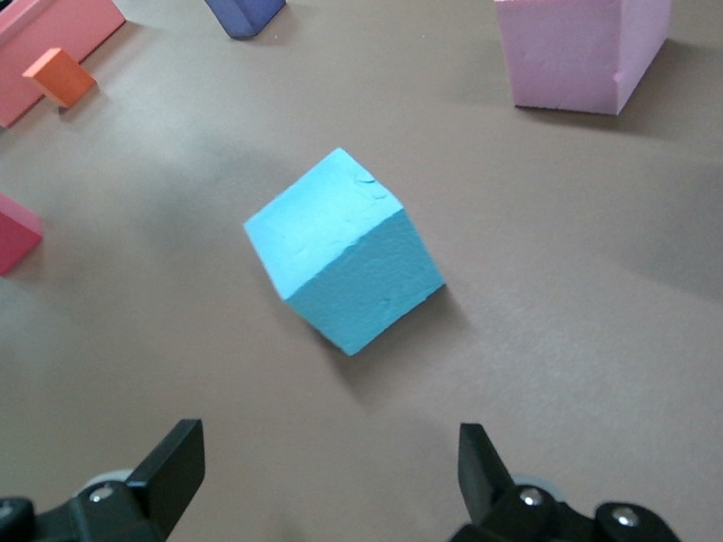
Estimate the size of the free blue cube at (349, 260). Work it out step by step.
Physical size ≈ 8.2 cm
Edge pixels: (289, 187), (397, 319)
Size in pixels = sqrt((397 - 289)^2 + (319 - 187)^2) = 171 px
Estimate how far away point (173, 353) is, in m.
0.276
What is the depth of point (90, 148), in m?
0.547
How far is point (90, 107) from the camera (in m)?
0.643
